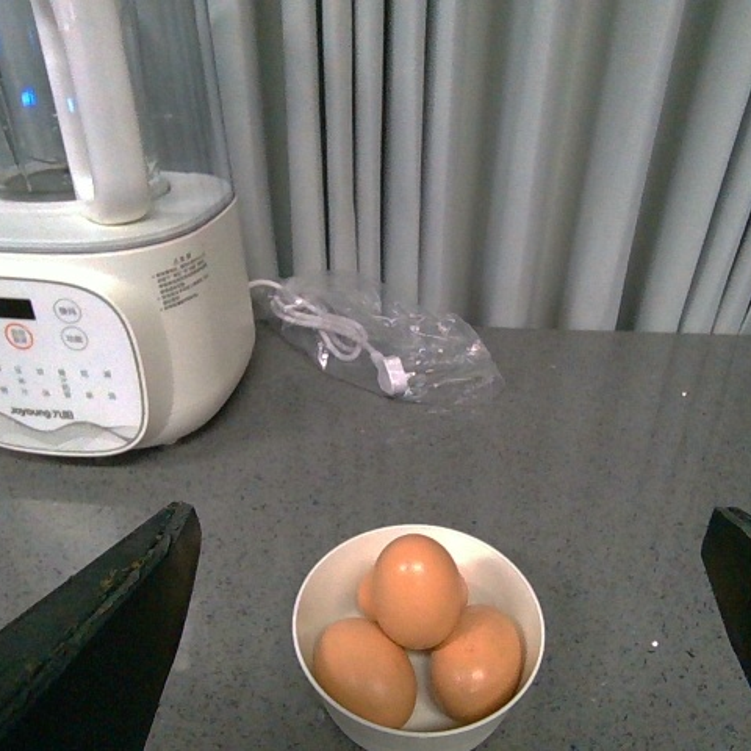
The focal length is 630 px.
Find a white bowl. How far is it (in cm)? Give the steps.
Location: (324, 601)
Edges: (293, 637), (543, 637)
Span in the image = 543 − 293 = 250 px
True span ≈ 11.6 cm
Depth = focal length × true span / span in the image = 630 × 11.6 / 250 = 29.2 cm
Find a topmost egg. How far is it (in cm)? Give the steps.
Location: (418, 587)
Edges: (420, 534), (420, 648)
Span in the image = 648 − 534 = 114 px
True span ≈ 5.0 cm
Depth = focal length × true span / span in the image = 630 × 5.0 / 114 = 27.6 cm
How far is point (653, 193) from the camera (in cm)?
62.3
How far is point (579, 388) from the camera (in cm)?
57.1
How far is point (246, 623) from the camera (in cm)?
34.2
